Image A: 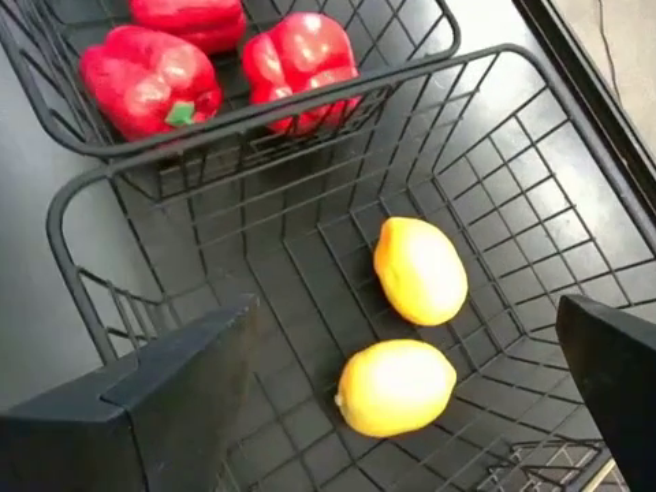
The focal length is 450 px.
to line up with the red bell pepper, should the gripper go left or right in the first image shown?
left
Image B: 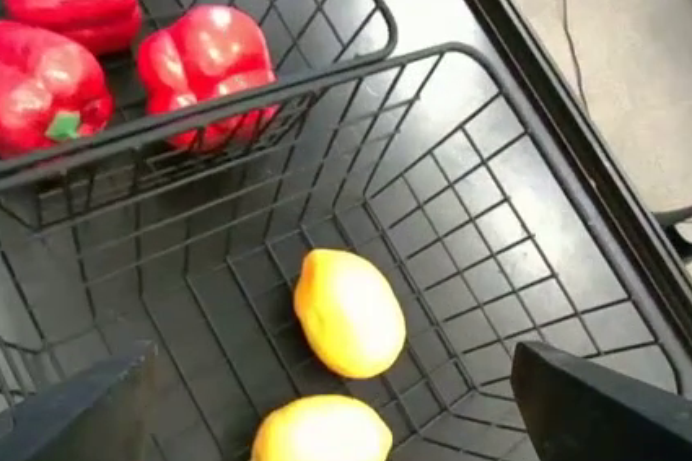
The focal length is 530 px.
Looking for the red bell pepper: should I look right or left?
left
